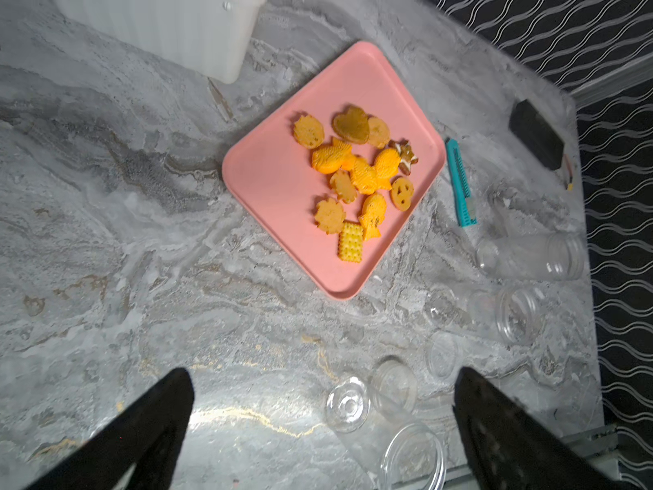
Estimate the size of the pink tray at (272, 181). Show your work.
True span ≈ 22.2 cm
Edges: (287, 100), (398, 231)
Span in pixels = √((398 − 287)² + (231 − 100)²) = 172 px
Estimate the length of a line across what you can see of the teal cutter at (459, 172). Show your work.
True span ≈ 14.0 cm
Edges: (454, 139), (468, 225)
Span in pixels = √((468 − 454)² + (225 − 139)²) = 87 px
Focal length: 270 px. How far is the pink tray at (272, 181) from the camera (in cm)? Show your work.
Depth = focal length × true span ÷ span in pixels = 270 × 22.2 ÷ 172 = 34.8 cm
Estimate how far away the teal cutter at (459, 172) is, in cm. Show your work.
Depth = focal length × true span ÷ span in pixels = 270 × 14.0 ÷ 87 = 43.4 cm
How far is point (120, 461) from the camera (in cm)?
6.5
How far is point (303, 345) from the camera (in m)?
0.319
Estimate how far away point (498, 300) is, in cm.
47.1
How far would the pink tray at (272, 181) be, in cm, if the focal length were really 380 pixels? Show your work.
Depth = focal length × true span ÷ span in pixels = 380 × 22.2 ÷ 172 = 49.0 cm
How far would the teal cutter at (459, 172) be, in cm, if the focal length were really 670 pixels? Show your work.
Depth = focal length × true span ÷ span in pixels = 670 × 14.0 ÷ 87 = 107.8 cm
